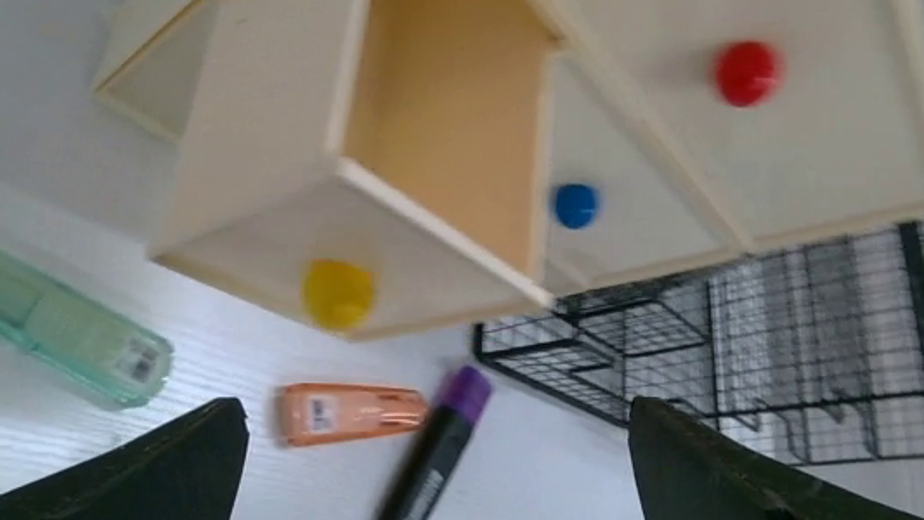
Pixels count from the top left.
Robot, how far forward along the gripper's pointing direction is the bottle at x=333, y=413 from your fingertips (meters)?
0.080 meters ahead.
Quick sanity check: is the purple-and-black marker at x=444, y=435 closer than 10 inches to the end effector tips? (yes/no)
yes
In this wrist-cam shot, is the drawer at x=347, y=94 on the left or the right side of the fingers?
Should be left.
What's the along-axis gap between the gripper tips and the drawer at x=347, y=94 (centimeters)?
It's 4.2 centimeters.
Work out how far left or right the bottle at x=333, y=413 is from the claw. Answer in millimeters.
My estimate is 49 millimeters left.
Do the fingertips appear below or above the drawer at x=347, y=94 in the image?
The fingertips appear below the drawer at x=347, y=94 in the image.
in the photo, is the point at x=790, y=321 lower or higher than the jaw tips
The point at x=790, y=321 is higher in the photo.
